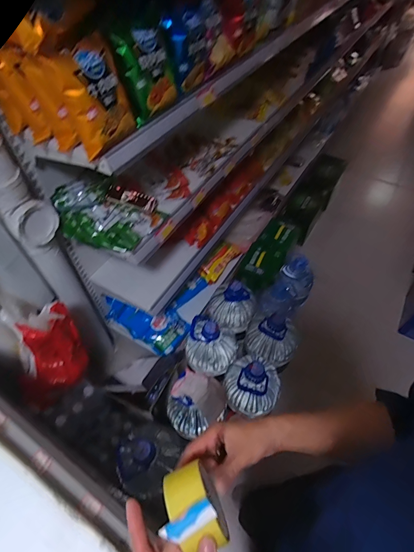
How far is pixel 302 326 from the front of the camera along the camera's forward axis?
86.10 inches

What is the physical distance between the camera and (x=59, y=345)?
90.5 cm

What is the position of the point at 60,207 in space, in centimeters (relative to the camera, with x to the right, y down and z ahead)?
(-43.7, -20.4, 93.5)

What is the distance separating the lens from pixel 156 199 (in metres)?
1.078

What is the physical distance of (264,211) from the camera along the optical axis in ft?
6.316

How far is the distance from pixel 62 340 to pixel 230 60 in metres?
0.962

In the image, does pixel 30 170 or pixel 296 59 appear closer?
pixel 30 170

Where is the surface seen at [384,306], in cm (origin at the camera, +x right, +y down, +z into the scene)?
(115.5, 19.8, 201.3)

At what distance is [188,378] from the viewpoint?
1.046m

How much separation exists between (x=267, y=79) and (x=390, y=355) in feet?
5.990

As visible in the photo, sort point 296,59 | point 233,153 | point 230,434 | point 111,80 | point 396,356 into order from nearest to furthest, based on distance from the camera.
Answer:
1. point 230,434
2. point 111,80
3. point 233,153
4. point 296,59
5. point 396,356

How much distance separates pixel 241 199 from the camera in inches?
62.34

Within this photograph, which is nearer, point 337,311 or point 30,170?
point 30,170

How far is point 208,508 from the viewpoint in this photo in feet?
1.002

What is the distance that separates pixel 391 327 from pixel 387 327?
23 millimetres

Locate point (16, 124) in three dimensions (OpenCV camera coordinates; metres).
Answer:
(-0.435, -0.345, 0.720)

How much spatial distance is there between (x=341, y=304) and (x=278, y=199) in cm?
82.9

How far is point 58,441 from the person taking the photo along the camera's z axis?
3.419ft

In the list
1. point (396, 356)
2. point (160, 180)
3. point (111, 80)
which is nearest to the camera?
point (111, 80)

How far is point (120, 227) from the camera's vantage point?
896 mm

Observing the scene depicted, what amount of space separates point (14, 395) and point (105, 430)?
0.372 metres

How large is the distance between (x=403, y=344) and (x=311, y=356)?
22.94 inches
